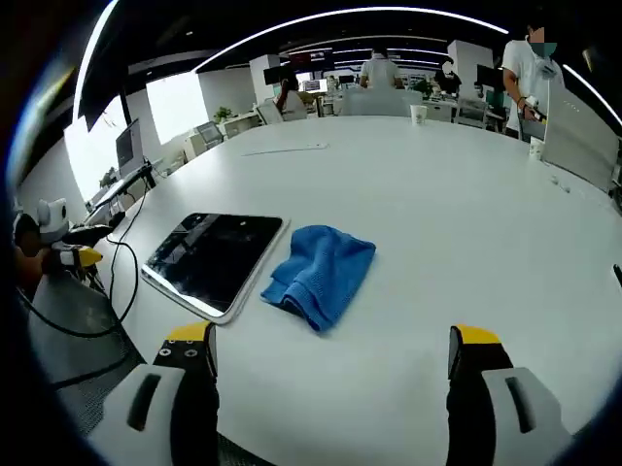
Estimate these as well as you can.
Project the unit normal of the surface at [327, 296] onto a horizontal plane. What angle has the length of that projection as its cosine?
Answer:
About 41 degrees.
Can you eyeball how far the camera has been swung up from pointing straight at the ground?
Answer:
About 51 degrees.
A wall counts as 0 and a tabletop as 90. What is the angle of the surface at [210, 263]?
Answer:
About 90 degrees.
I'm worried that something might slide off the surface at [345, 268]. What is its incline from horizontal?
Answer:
About 21 degrees.
